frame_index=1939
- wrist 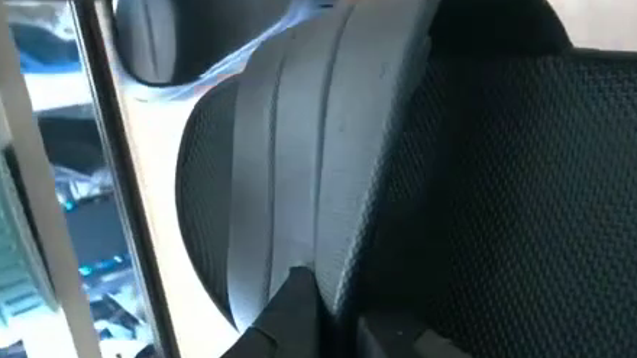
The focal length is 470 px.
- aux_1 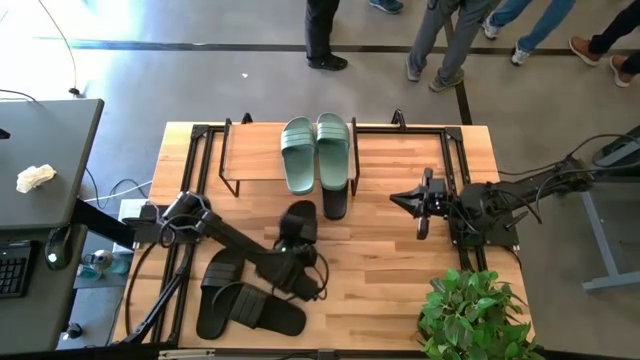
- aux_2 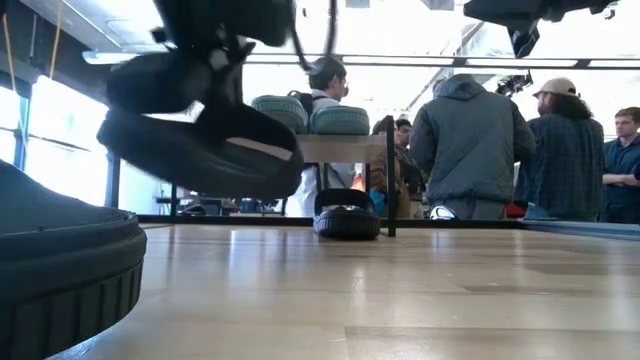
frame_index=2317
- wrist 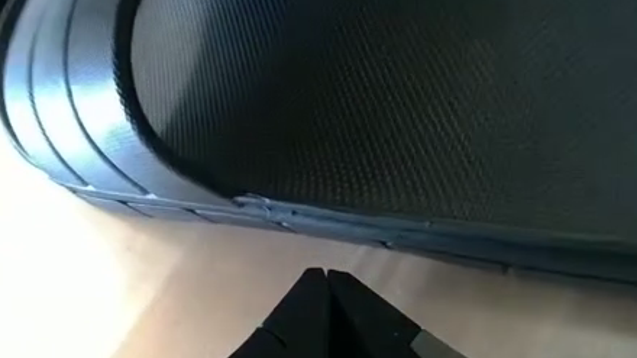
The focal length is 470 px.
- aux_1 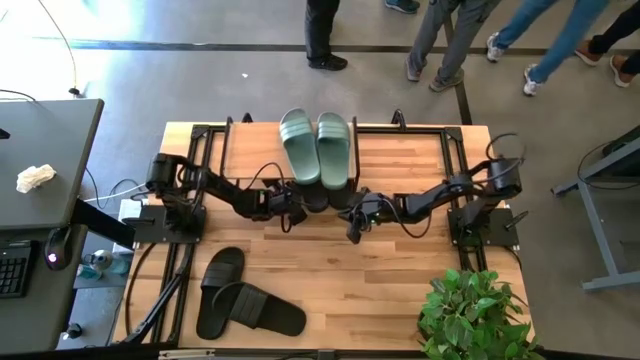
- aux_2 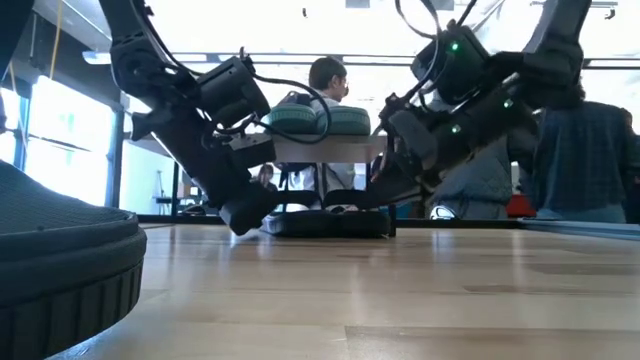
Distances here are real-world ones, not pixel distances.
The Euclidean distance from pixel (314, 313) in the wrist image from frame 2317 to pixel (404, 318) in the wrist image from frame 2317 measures 15 millimetres.
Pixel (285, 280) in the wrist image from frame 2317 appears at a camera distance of 133 millimetres.
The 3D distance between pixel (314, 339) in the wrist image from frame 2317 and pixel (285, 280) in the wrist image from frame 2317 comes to 65 millimetres.
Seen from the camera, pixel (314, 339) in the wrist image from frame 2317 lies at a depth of 69 millimetres.
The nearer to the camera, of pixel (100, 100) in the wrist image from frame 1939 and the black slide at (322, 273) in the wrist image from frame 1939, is the black slide at (322, 273) in the wrist image from frame 1939.
